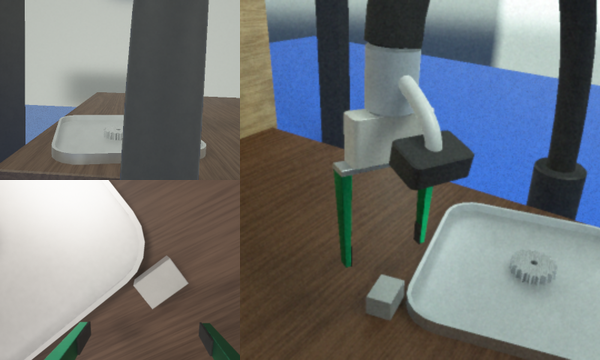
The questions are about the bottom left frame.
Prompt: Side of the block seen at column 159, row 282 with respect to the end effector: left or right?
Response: The answer is right.

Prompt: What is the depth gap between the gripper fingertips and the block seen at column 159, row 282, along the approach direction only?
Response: 22 millimeters forward.

